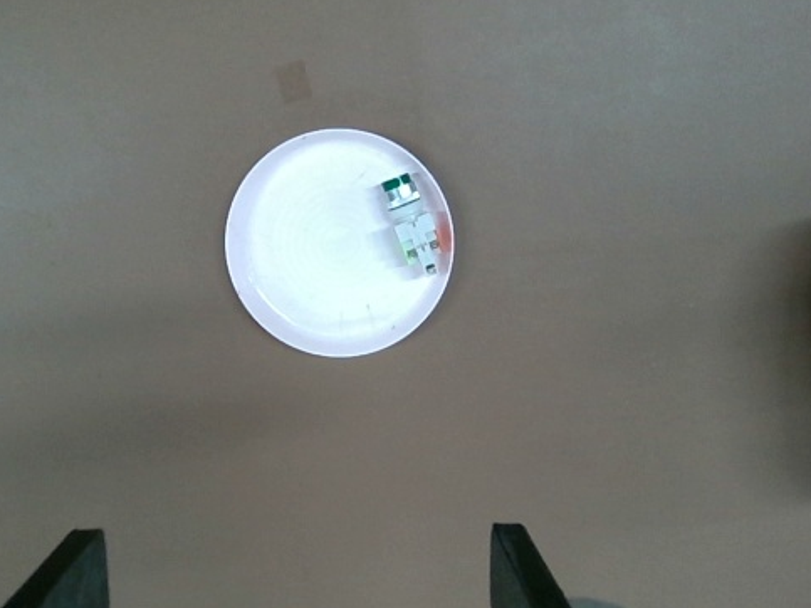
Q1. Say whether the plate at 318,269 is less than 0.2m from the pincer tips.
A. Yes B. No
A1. B

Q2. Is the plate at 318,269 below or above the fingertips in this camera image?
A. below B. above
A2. B

